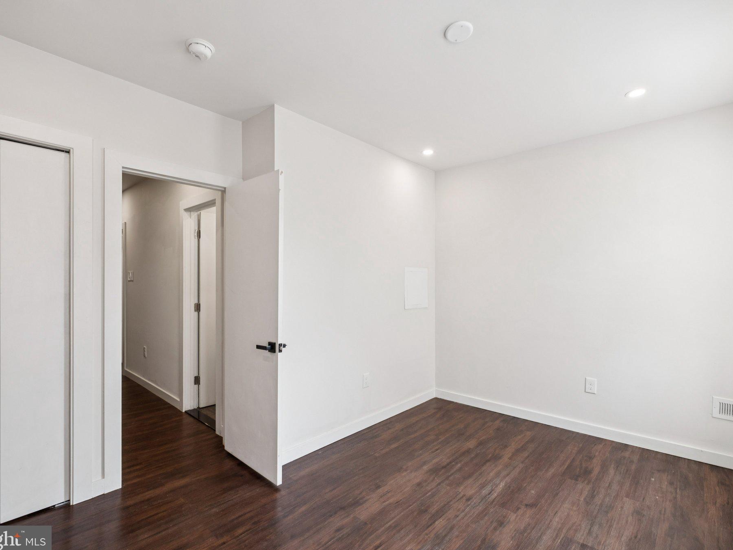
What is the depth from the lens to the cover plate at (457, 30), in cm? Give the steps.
Edge pixels: (444, 32), (473, 32)
Physical span parallel to the image plane ≈ 14.1 cm
Span in the image = 473 - 444 = 29 px
Focal length ≈ 350 px
Depth = focal length · physical span / span in the image = 350 · 14.1 / 29 = 170.2 cm
